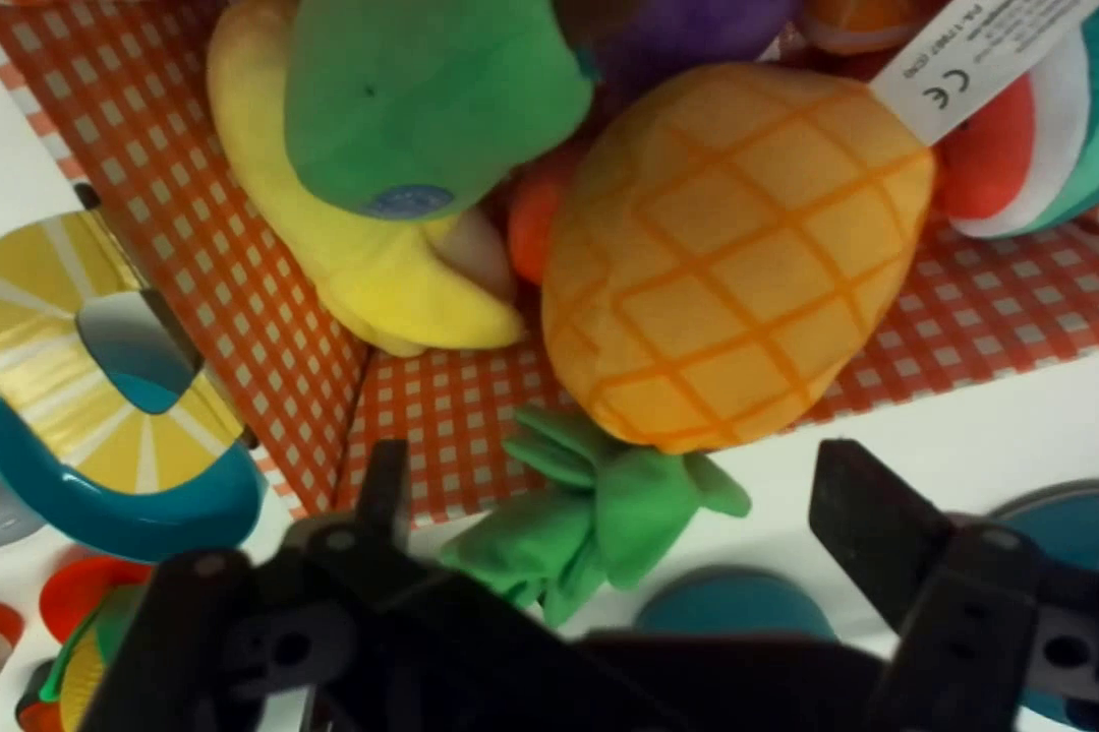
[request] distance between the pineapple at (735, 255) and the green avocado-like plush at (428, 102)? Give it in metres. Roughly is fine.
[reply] Around 0.07 metres, point to point.
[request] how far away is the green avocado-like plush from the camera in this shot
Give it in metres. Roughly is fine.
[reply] The green avocado-like plush sits about 0.15 metres away.
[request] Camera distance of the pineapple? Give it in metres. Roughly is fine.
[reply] About 0.16 metres.
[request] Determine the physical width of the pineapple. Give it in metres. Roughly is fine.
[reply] I'd say 0.10 metres.
